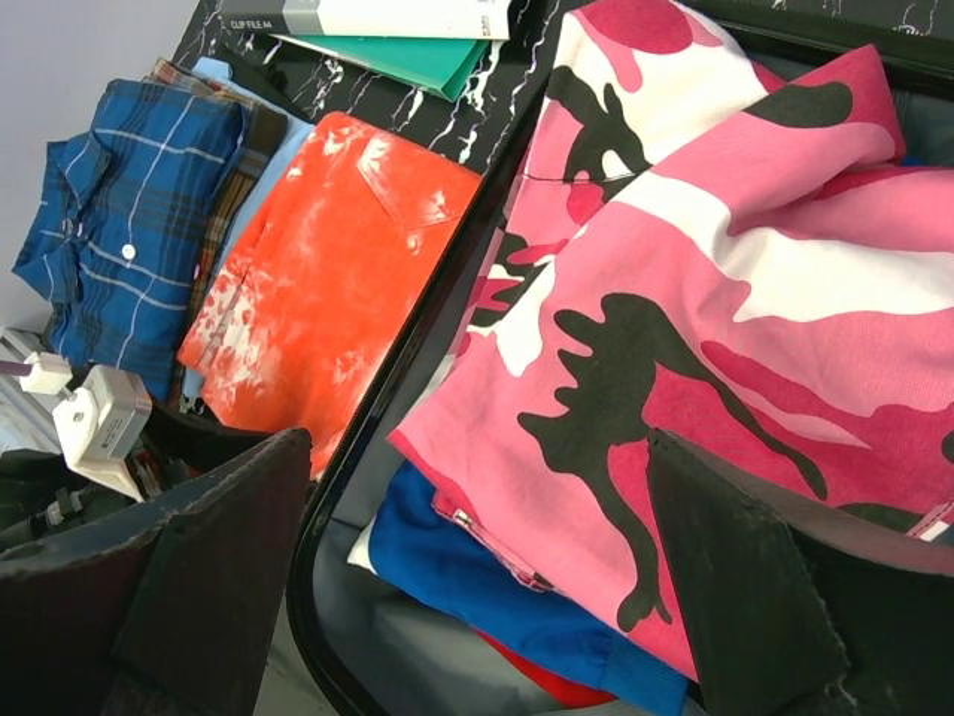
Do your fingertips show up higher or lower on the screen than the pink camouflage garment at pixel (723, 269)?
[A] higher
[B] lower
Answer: B
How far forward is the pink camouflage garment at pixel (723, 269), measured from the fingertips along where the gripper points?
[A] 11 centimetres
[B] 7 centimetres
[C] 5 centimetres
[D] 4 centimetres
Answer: A
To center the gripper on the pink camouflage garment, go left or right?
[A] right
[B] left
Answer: A
